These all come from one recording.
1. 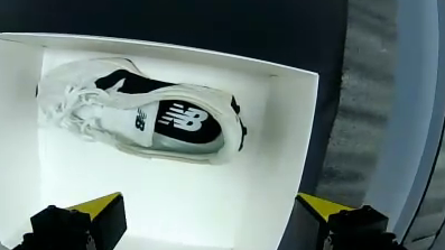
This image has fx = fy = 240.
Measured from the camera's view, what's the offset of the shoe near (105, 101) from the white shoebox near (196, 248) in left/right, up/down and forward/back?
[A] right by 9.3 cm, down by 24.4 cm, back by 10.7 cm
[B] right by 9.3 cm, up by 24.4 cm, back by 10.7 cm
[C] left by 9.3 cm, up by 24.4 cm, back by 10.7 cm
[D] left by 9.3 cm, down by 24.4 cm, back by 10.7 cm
C

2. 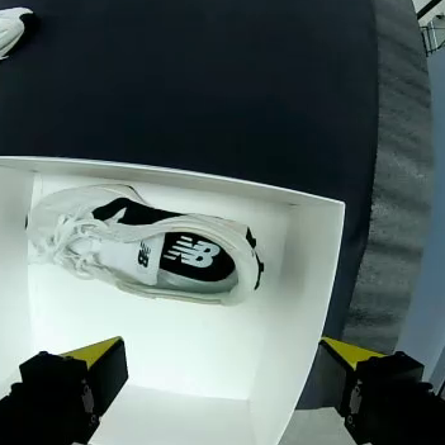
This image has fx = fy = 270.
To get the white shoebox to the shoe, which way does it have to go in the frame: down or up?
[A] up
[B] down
A

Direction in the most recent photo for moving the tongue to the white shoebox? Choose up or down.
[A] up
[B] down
B

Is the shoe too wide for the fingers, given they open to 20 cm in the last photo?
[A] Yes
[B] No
B

